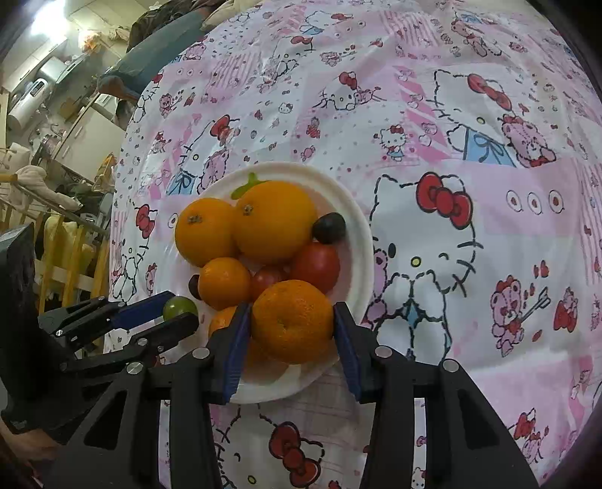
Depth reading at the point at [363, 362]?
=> 7.4 cm
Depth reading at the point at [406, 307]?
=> 12.3 cm
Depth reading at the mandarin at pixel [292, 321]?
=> 10.4 cm
